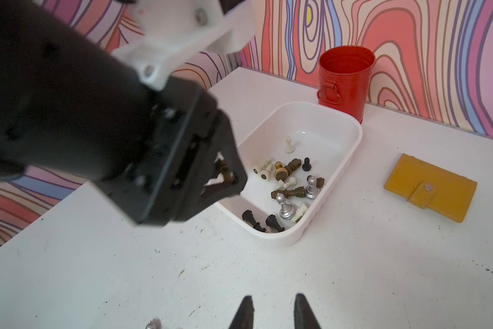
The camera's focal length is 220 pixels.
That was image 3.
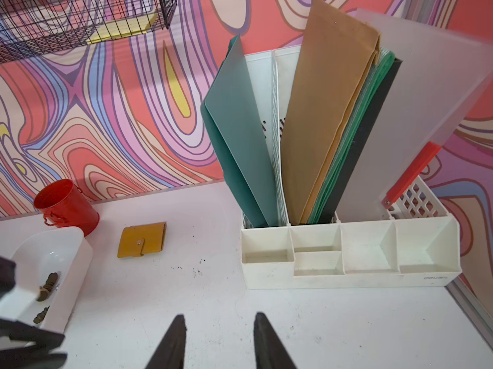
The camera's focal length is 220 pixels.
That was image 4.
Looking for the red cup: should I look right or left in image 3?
right
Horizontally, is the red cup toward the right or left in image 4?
left
